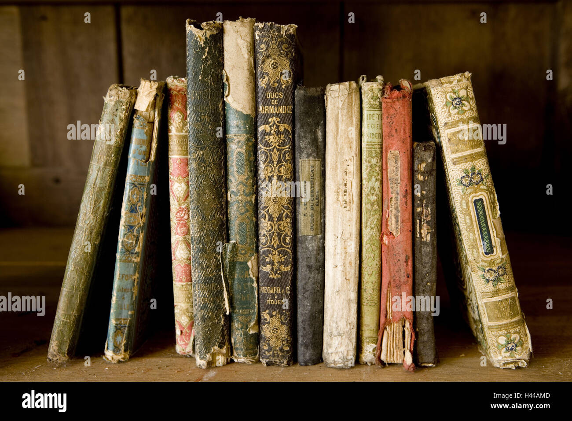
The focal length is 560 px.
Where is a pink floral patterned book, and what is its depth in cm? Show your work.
Location: (180, 213)
Edges: (175, 76), (185, 353)
Apparent size = √((185 − 175)² + (353 − 76)²) = 277 px
Physical size ≈ 17.8 cm
Depth = focal length × physical size / apparent size = 560 × 17.8 / 277 = 36.0 cm
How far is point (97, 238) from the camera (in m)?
0.355
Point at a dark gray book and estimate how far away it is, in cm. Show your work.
Location: (310, 219)
Edges: (310, 89), (310, 363)
Apparent size = 363 − 89 = 274 px
Physical size ≈ 17.0 cm
Depth = focal length × physical size / apparent size = 560 × 17.0 / 274 = 34.7 cm
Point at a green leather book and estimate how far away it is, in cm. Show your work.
Location: (206, 192)
Edges: (203, 23), (212, 363)
Apparent size = √((212 − 203)² + (363 − 23)²) = 340 px
Physical size ≈ 21.1 cm
Depth = focal length × physical size / apparent size = 560 × 21.1 / 340 = 34.8 cm
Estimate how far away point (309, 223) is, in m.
0.349
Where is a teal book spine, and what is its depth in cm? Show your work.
Location: (242, 188)
Edges: (236, 22), (248, 362)
Apparent size = √((248 − 236)² + (362 − 22)²) = 340 px
Physical size ≈ 21.2 cm
Depth = focal length × physical size / apparent size = 560 × 21.2 / 340 = 34.9 cm
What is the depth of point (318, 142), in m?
0.344
